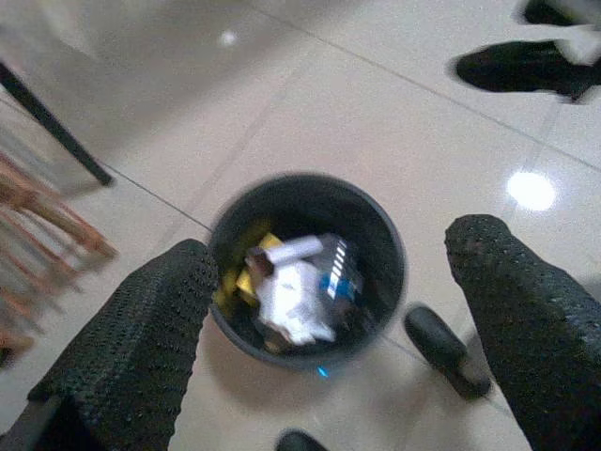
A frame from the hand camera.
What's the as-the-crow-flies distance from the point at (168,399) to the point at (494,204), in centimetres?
78.8 cm

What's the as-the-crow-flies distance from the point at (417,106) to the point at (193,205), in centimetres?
51.4 cm

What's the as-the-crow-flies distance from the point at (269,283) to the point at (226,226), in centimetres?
10.0 cm

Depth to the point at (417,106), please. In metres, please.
0.823 m

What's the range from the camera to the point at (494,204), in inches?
29.5 in

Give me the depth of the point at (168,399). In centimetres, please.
7.2 cm

